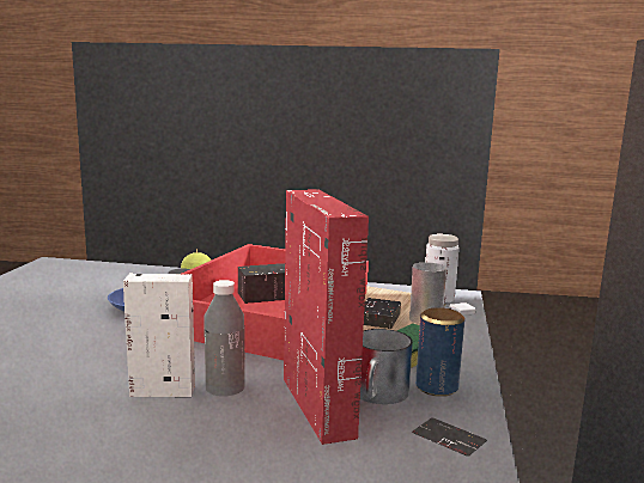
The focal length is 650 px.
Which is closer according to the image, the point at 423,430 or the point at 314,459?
the point at 314,459

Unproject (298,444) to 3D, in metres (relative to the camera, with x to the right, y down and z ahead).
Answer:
(-0.030, 0.265, 0.841)

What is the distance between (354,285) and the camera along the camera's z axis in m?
0.800

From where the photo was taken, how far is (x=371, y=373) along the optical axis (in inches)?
35.80

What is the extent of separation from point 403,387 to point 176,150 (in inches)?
42.35

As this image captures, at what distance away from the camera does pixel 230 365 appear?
952 mm

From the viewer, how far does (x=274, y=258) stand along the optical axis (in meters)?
1.505

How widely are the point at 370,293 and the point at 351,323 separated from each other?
0.633 meters

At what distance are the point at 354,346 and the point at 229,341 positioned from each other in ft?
0.707

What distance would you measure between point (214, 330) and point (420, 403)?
0.322 metres

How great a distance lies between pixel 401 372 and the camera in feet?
3.113

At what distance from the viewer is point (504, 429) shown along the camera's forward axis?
0.893 metres

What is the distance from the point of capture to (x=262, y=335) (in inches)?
42.93

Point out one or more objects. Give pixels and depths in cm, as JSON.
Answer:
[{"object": "can", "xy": [439, 352], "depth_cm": 96.0}, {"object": "box", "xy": [324, 311], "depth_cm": 80.0}, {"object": "card", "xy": [449, 436], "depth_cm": 86.8}, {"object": "mug", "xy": [426, 288], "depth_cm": 124.3}]

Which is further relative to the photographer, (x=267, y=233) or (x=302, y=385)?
(x=267, y=233)

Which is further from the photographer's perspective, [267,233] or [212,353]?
[267,233]

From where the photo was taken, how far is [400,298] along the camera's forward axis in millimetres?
1414

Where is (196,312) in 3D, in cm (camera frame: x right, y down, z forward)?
(-22.0, 12.5, 113.6)
